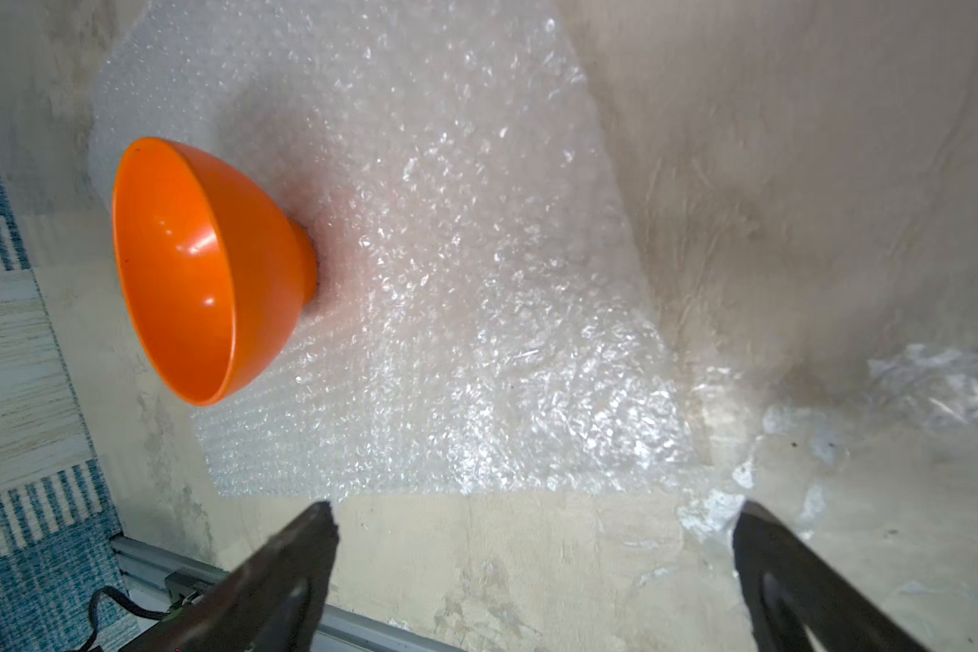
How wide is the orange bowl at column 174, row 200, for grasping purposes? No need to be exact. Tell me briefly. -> I'd say 11 cm.
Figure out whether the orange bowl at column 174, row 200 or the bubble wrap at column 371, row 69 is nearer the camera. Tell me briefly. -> The bubble wrap is nearer the lens.
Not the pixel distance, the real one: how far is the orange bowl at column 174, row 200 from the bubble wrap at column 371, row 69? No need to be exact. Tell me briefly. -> Looks like 13 cm.
